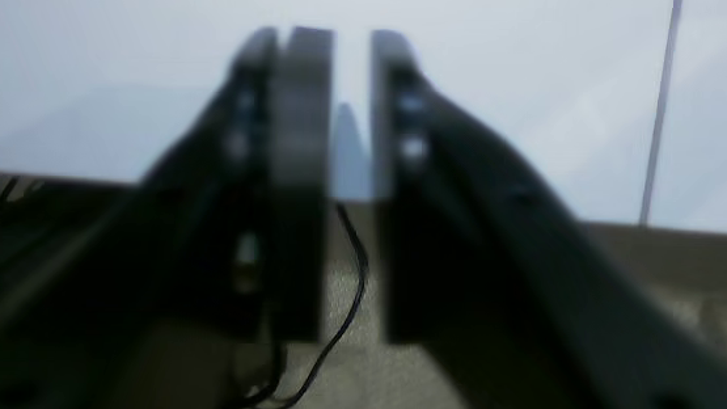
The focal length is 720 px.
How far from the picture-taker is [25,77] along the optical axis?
13.7 centimetres

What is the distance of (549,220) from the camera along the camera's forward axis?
0.079 m

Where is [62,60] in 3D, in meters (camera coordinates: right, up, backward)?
(-0.059, 0.028, -0.137)

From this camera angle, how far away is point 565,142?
148 mm

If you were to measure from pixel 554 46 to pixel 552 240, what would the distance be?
79 mm

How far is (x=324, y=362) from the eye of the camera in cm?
91.7

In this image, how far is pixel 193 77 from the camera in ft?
0.457

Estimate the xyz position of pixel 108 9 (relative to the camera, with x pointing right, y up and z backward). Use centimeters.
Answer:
(-5.0, 3.8, -13.5)

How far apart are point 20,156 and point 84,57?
0.024m

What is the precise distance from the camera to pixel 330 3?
138 millimetres

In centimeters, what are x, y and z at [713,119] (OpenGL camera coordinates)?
(7.2, 1.8, -14.9)

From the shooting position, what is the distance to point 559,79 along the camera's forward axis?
0.145 meters

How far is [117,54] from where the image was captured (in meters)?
0.137

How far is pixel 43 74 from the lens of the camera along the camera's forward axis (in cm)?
13.7
